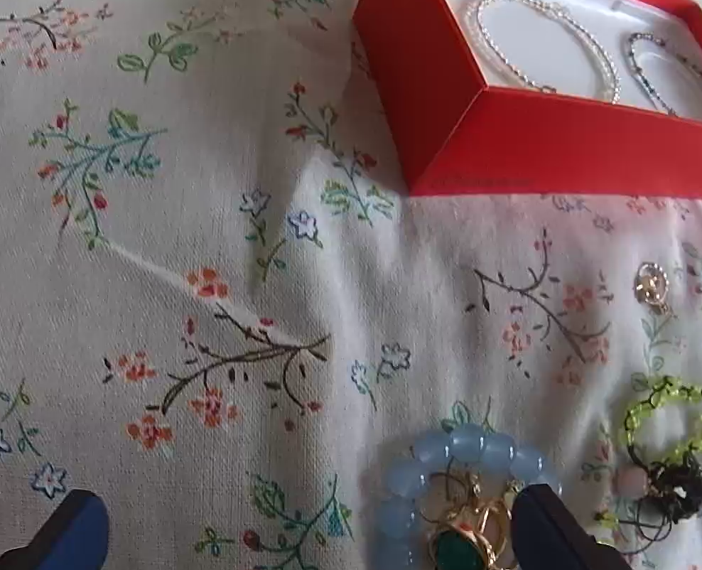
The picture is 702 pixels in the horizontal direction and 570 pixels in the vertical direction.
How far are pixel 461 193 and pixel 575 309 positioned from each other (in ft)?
0.188

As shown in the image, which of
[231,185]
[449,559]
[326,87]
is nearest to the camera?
[449,559]

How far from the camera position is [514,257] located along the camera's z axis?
6.85 inches

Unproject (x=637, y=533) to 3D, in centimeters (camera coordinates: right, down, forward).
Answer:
(10.6, 8.6, 15.1)

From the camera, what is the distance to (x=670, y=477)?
15.5 centimetres

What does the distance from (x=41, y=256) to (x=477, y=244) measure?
0.139m

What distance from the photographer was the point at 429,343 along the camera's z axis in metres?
0.158

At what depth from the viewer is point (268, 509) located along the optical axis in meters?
0.126

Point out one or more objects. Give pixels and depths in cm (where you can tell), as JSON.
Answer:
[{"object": "light blue bead bracelet", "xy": [398, 521]}, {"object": "red box", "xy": [583, 143], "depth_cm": 15.8}, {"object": "white bead bracelet", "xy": [597, 51]}, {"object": "green stone", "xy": [458, 559], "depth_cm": 12.9}, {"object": "dark bead bracelet", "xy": [639, 71]}]

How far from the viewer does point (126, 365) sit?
0.421 ft

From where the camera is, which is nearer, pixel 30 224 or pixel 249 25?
pixel 30 224

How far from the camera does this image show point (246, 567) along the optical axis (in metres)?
0.119

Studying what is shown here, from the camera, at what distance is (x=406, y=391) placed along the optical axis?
0.493ft

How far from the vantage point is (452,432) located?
0.493ft

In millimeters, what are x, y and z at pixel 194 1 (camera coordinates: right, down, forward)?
(-59, -114, 178)

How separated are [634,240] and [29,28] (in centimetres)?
26.0

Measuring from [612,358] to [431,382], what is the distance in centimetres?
7.3

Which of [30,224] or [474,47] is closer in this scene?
[30,224]
